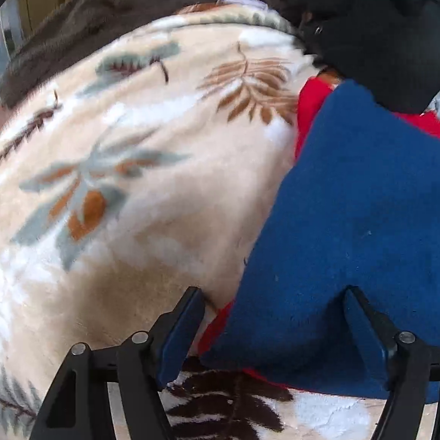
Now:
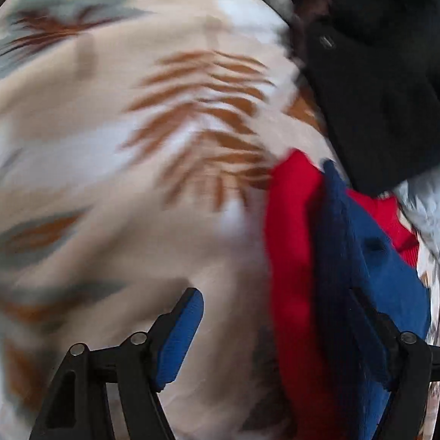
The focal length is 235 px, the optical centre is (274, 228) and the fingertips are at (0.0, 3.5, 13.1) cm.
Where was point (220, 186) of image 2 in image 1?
[268, 112]
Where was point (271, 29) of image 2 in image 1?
[285, 42]
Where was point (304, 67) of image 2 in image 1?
[319, 57]
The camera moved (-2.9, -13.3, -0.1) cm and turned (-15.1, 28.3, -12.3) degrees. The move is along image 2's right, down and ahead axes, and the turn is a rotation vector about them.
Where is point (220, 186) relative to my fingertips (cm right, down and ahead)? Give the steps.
Same point in image 1: (268, 112)
Lens distortion: too large to triangulate
Depth by eye ≈ 14.3 cm
Right of the camera = (x - centre x) · depth / focal length = (220 - 274) · 14.3 / 235 = -3.3 cm
Down from the camera = (y - centre y) · depth / focal length = (186 - 228) · 14.3 / 235 = -2.6 cm
From the fingertips = (right, down, depth) - fingertips = (-3.3, -2.6, 14.3) - (0.0, 3.5, 13.1) = (-3.3, -6.1, 1.2) cm
Between the fingers? no
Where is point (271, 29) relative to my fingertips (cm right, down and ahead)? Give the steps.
Same point in image 1: (285, 42)
Lens distortion: too large to triangulate
Depth by eye ≈ 18.8 cm
Right of the camera ≈ -0.3 cm
Down from the camera ≈ -21.6 cm
From the fingertips = (right, down, depth) - fingertips = (-0.3, -21.6, 18.8) - (0.0, 3.5, 13.1) = (-0.3, -25.1, 5.7) cm
Between the fingers? no
